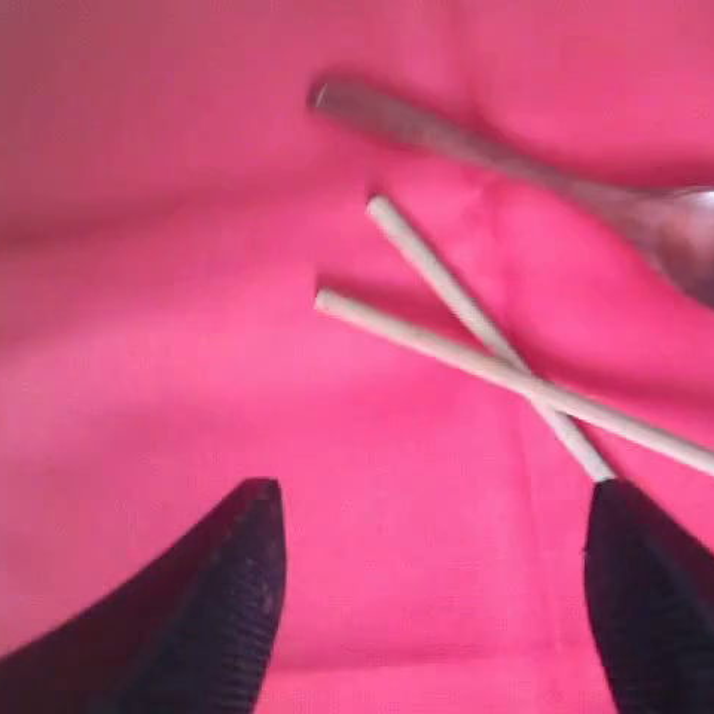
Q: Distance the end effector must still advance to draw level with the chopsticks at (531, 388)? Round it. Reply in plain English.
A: Still 0.11 m.
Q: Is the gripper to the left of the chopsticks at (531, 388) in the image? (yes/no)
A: yes
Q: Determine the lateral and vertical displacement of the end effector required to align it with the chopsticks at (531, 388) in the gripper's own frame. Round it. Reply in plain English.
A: It's 0.03 m to the right and 0.03 m down in the gripper's frame.
